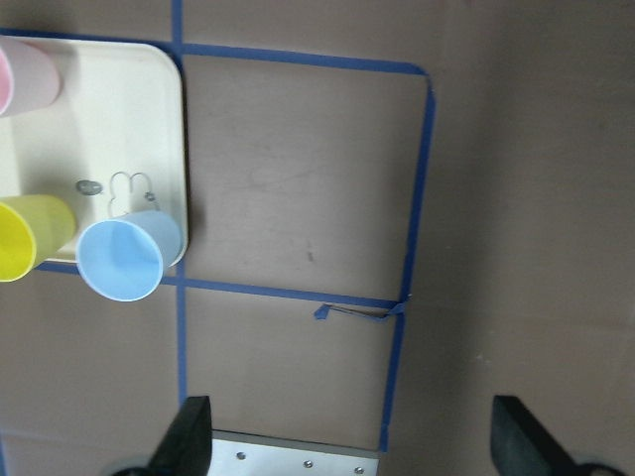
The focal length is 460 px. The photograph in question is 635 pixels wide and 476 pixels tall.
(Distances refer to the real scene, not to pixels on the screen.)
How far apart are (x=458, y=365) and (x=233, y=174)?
12.52 inches

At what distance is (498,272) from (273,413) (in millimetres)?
303

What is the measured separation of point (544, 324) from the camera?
1.586 feet

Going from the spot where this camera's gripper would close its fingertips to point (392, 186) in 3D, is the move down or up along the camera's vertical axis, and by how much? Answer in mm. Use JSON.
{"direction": "up", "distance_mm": 110}

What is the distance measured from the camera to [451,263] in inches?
18.60

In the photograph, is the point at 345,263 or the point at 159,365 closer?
the point at 345,263

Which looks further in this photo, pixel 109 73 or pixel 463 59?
pixel 109 73

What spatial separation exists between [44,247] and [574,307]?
52.3 centimetres

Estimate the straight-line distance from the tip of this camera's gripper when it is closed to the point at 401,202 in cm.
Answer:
32.1

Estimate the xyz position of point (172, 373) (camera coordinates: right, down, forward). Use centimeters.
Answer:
(-17.4, 15.7, 54.1)

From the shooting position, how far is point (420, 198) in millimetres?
456

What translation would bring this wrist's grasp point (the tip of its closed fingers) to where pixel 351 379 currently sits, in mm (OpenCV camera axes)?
(24, 101, 362)

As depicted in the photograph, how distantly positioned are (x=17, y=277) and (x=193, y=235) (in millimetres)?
164

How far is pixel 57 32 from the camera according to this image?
440mm

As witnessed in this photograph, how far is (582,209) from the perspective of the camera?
44.5 cm

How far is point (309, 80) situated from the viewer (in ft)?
1.421

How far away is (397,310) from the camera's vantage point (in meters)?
0.490

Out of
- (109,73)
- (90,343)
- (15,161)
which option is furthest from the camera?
(90,343)

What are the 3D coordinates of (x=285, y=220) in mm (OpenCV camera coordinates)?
(-36, -20, 475)

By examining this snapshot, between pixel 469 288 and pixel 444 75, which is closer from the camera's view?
pixel 444 75

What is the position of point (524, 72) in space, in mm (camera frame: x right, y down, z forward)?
(184, -151, 414)

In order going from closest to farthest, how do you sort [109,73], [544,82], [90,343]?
[544,82], [109,73], [90,343]

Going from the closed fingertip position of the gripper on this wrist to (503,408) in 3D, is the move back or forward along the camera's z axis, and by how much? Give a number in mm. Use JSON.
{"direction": "back", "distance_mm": 23}

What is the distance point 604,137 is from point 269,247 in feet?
1.110

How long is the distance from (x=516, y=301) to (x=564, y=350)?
7.8 centimetres

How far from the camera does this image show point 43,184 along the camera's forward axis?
486mm

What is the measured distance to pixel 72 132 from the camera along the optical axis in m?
0.466
